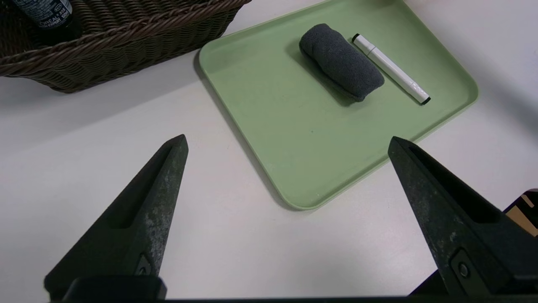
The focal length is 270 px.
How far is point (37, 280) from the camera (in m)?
0.263
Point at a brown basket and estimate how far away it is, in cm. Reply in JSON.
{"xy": [141, 32], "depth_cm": 27.0}
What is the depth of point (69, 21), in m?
0.313
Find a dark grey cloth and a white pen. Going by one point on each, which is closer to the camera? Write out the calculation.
Dark grey cloth: at (355, 78), depth ≈ 35.8 cm
White pen: at (387, 65), depth ≈ 41.2 cm
Compare the depths: 35.8 < 41.2
Answer: dark grey cloth
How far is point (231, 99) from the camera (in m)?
0.366
